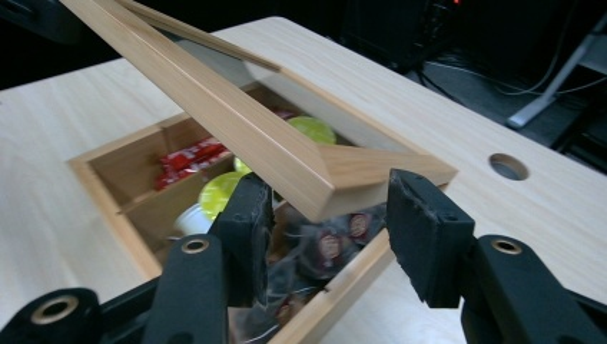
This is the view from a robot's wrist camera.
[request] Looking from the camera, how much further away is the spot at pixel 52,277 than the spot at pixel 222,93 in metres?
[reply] 0.160 m farther.
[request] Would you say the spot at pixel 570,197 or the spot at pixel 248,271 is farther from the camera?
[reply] The spot at pixel 570,197 is deeper.
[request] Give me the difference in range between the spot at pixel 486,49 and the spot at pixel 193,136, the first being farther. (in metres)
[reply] Just about 1.391 m.
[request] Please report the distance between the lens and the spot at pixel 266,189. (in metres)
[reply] The depth is 0.084 m.
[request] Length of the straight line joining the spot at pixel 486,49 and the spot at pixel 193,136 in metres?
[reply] About 1.900 m.
